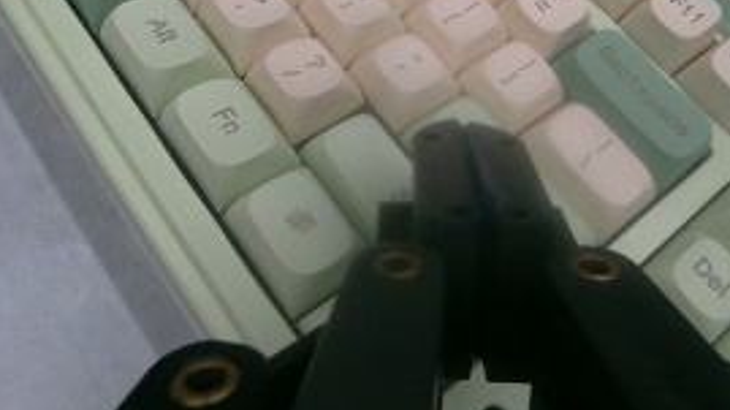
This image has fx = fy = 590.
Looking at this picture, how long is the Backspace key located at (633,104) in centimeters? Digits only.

3.5

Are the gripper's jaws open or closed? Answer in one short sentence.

The gripper's jaws are closed.

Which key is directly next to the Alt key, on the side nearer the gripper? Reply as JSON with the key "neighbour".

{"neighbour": "Fn key"}

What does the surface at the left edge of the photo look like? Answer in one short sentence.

It is a plain, smooth, greyish surface.

